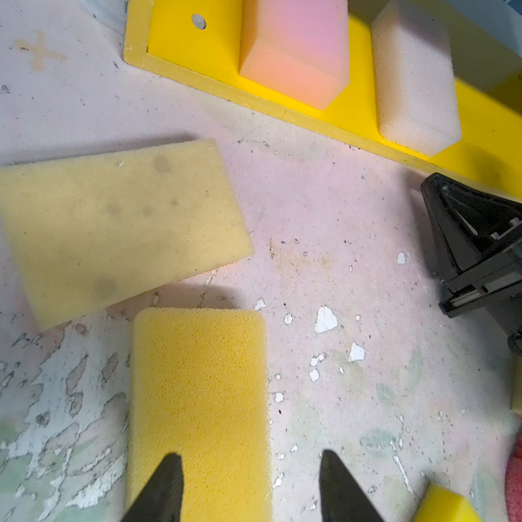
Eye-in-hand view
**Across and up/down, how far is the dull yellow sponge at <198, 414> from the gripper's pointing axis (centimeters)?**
Left by 2.2 centimeters, down by 3.5 centimeters

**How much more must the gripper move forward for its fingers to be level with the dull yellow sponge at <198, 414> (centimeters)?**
5.0 centimeters

